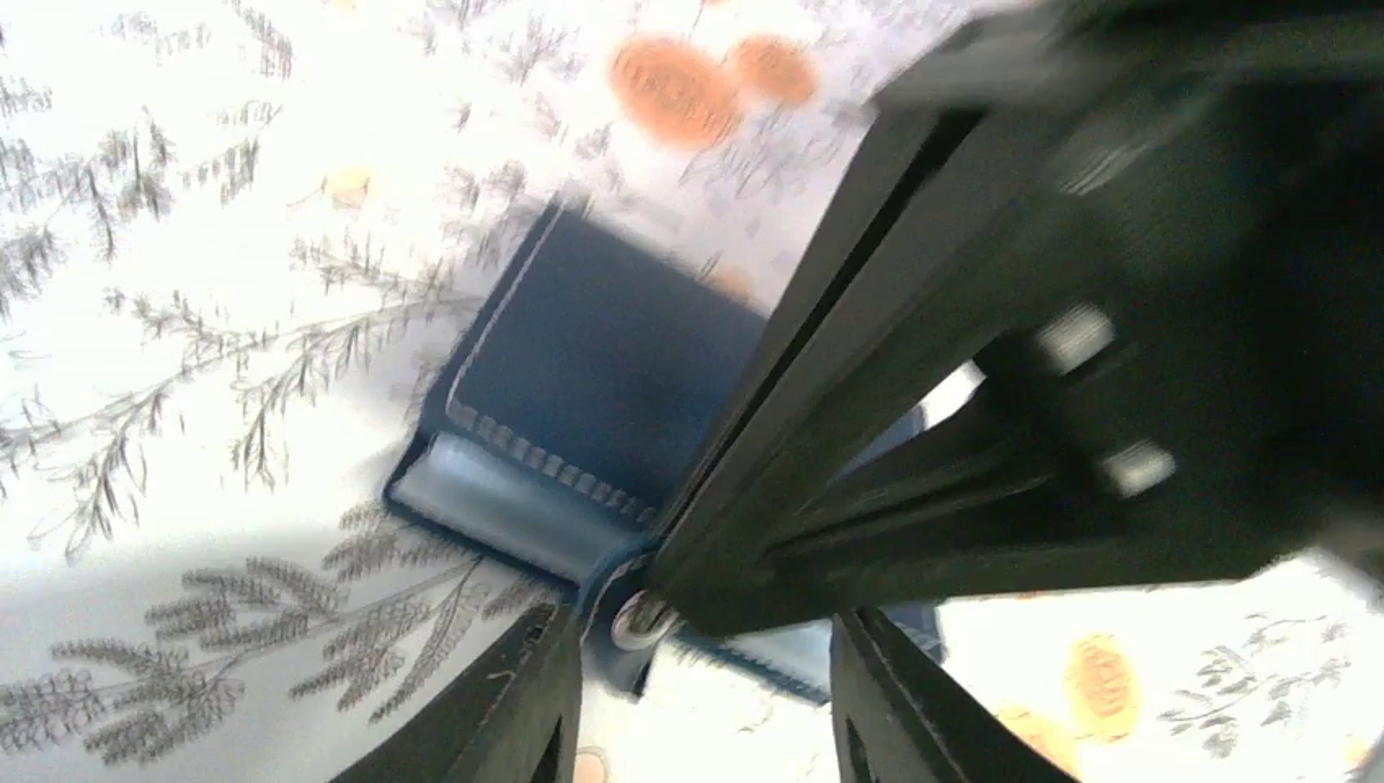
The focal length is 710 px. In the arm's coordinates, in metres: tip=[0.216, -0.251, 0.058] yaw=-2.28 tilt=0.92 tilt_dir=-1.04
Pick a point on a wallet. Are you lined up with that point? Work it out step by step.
Wallet: pixel (588, 379)
Going straight down, the gripper lands at: (692, 647)
Gap right in the picture ≈ -0.011 m
Gap up in the picture ≈ 0.051 m
Picture right, in the arm's axes = (cos(yaw), sin(yaw)) = (cos(-2.28), sin(-2.28)) = (-0.651, -0.759)
Picture up, in the arm's axes = (-sin(yaw), cos(yaw)) = (0.759, -0.651)
Move = gap right × picture right + gap up × picture up = -0.011 × (-0.651, -0.759) + 0.051 × (0.759, -0.651) = (0.046, -0.025) m
Goal = tip + move = (0.216, -0.251) + (0.046, -0.025) = (0.262, -0.276) m
Distance to move = √(0.046² + (-0.025)²) = 0.052 m
Lined up (within 0.02 m)? 0.052 ≥ 0.02, so no
